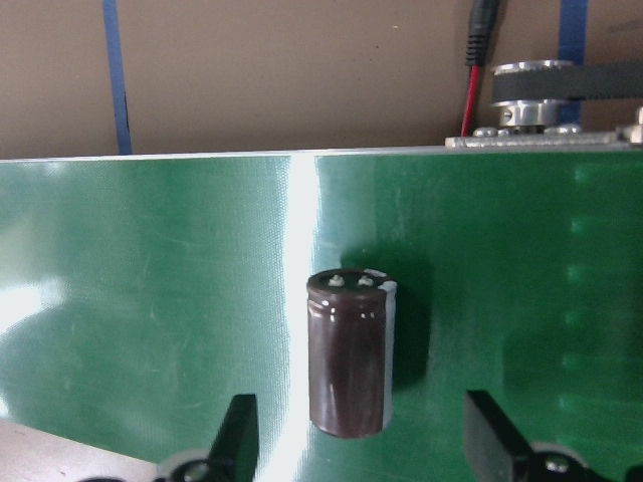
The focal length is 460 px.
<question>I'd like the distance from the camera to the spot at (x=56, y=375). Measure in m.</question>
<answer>About 0.250 meters.</answer>
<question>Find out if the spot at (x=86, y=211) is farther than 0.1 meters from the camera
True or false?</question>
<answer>True.</answer>
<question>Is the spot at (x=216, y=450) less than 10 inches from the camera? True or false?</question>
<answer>True.</answer>
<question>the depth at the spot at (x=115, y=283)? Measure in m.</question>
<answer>0.222 meters.</answer>
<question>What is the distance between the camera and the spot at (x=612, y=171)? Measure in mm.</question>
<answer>Somewhere near 138 millimeters.</answer>
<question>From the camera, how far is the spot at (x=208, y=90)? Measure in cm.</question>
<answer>About 25.9 centimeters from the camera.</answer>
